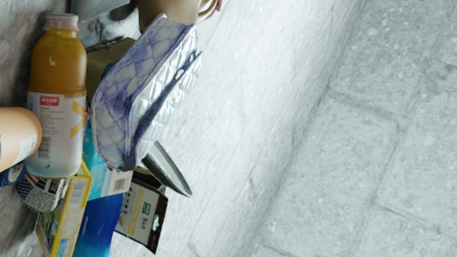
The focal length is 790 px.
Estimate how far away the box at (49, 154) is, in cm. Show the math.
Opposite edges: (59, 94), (44, 212)
Real span ≈ 14.9 cm
Span in the image = √((59 − 44)² + (212 − 94)²) = 119 px
Depth = focal length × real span / span in the image = 790 × 14.9 / 119 = 98.9 cm
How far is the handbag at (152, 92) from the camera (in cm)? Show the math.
Opposite edges: (194, 25), (106, 165)
Real span ≈ 21.5 cm
Span in the image = √((194 − 106)² + (165 − 25)²) = 165 px
Depth = focal length × real span / span in the image = 790 × 21.5 / 165 = 102.9 cm
